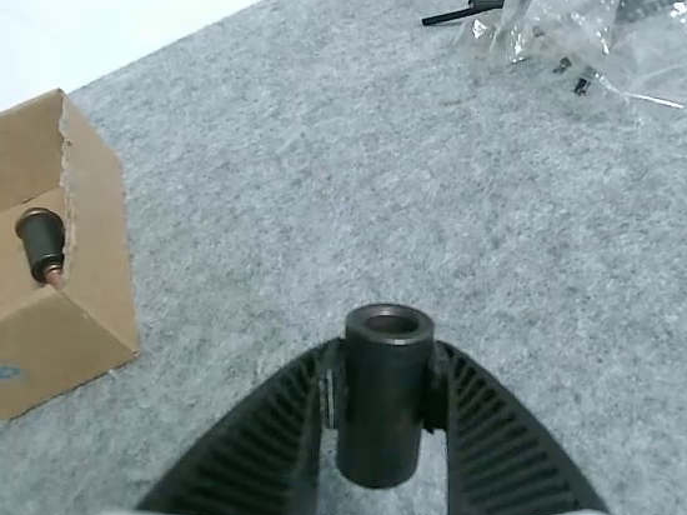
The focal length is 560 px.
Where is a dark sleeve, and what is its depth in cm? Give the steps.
Location: (385, 405)
Edges: (334, 389), (427, 402)
Size in pixels = √((427 - 334)² + (402 - 389)²) = 94 px
True size ≈ 2.2 cm
Depth = focal length × true size / size in pixels = 560 × 2.2 / 94 = 13.1 cm
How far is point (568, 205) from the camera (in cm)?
23.9
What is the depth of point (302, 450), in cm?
9.3
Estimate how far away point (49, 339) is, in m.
0.21
